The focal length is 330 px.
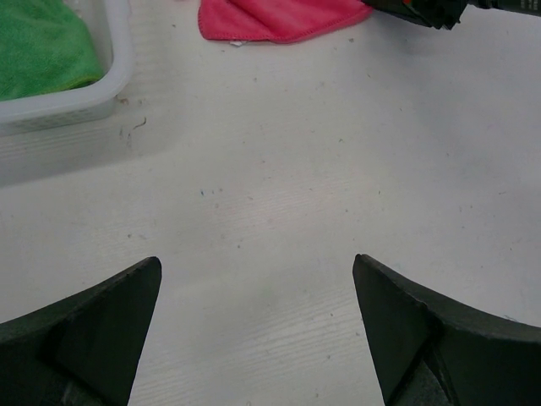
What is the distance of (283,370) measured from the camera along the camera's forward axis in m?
0.308

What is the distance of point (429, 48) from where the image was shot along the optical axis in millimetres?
403

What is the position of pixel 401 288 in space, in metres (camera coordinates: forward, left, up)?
(0.102, -0.039, -0.026)

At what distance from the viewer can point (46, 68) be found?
0.252 meters

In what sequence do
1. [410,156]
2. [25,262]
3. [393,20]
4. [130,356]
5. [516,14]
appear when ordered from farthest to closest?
[516,14] > [393,20] > [410,156] > [25,262] > [130,356]

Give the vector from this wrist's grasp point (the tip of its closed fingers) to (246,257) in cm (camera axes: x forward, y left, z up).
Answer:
(17.0, 2.0, -2.6)

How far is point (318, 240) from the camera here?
1.100 ft

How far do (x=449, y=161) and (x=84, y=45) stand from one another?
38.8 centimetres

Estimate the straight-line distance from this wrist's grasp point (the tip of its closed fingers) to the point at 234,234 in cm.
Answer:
17.5

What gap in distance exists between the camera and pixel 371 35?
38.9 cm

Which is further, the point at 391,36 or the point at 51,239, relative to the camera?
the point at 391,36

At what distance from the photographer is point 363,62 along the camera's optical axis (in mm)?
380

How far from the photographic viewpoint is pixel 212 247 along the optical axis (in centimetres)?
31.4

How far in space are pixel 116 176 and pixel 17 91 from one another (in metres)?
0.096

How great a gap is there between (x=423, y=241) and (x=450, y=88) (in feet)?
0.636

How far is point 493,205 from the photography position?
1.260 ft

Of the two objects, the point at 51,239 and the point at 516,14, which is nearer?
the point at 51,239

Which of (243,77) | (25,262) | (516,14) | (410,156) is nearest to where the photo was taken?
(25,262)

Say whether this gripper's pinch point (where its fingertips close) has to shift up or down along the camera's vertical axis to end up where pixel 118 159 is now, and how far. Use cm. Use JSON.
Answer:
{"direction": "up", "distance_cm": 6.8}

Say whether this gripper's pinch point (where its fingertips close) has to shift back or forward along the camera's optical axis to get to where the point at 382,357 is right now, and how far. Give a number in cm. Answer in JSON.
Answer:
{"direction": "back", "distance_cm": 3.6}

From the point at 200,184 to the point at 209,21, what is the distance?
17.6 cm

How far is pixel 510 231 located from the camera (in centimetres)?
38.3

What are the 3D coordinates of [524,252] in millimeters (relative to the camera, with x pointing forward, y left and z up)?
(382, -292, -55)

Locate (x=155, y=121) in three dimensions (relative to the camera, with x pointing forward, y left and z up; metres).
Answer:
(0.323, 0.118, 0.083)

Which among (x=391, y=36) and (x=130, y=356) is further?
(x=391, y=36)

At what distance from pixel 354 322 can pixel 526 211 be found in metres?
0.256

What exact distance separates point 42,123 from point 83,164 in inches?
1.81
